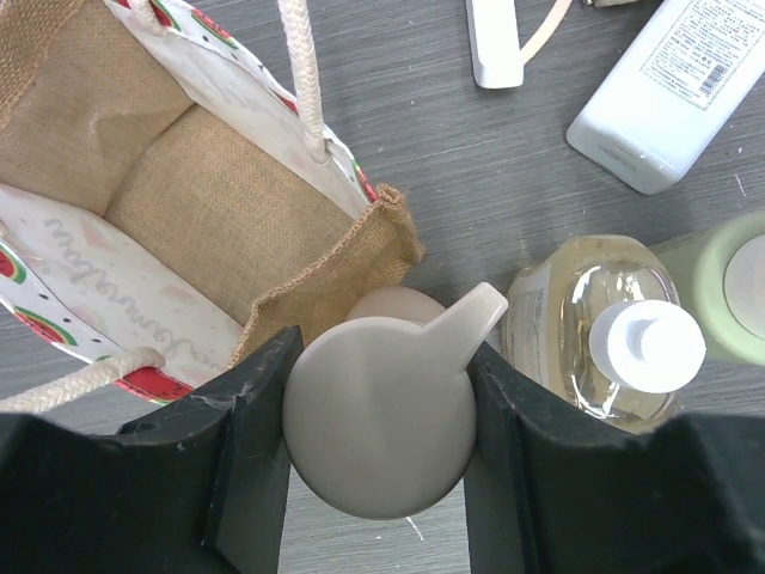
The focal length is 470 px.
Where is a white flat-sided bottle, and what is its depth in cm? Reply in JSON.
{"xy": [686, 72], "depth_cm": 28.4}
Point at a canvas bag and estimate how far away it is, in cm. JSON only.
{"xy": [187, 218], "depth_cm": 35.7}
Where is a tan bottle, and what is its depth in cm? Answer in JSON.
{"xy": [595, 329], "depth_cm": 16.3}
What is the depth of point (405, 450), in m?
0.11
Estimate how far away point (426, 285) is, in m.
0.34
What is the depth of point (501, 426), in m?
0.09
